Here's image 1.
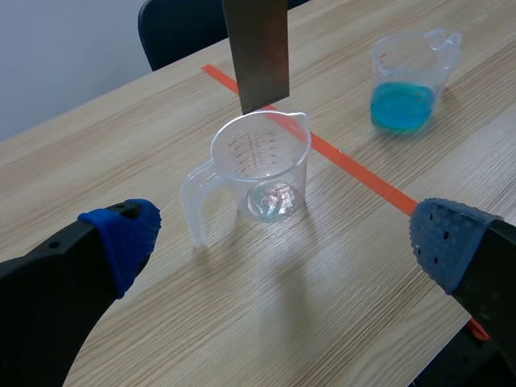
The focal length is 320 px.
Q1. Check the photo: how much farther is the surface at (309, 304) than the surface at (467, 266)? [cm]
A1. ~19.9 cm.

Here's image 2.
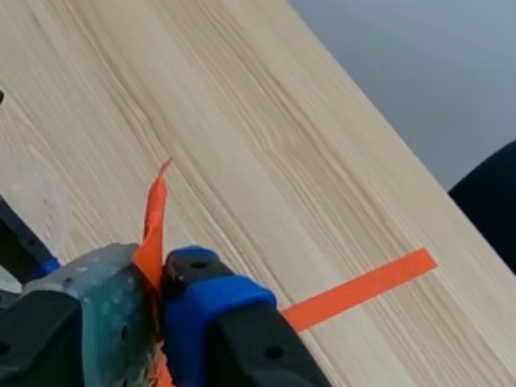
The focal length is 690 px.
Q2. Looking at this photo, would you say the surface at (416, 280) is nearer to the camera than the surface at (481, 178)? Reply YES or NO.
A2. YES.

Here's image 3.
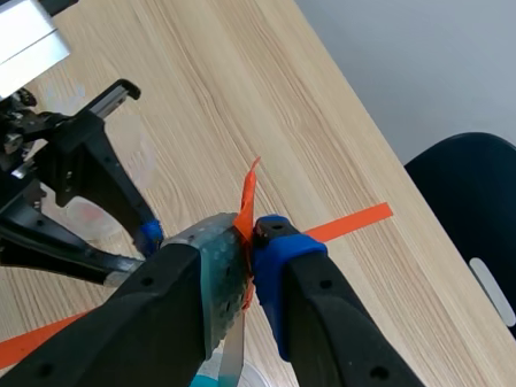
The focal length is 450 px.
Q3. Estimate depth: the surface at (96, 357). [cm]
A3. ~6.6 cm.

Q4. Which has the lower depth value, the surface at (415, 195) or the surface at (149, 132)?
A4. The surface at (149, 132).

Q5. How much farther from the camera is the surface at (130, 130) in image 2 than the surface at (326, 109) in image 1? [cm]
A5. 11.8 cm.

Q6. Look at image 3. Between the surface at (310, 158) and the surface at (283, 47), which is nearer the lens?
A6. The surface at (310, 158).

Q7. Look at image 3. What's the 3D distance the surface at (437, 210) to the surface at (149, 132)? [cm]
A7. ~40.9 cm.

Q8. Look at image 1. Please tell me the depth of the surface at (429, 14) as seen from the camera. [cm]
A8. ~59.0 cm.

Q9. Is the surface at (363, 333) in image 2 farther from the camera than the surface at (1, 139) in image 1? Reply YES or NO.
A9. NO.

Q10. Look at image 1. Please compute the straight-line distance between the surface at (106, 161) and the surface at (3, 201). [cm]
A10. ~13.9 cm.

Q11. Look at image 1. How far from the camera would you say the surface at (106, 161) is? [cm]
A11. ~43.8 cm.

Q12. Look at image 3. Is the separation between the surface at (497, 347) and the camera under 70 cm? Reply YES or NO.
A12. YES.

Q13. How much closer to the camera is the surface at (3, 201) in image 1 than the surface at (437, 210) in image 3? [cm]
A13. 22.0 cm.

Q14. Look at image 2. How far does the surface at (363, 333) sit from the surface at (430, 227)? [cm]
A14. ~13.2 cm.

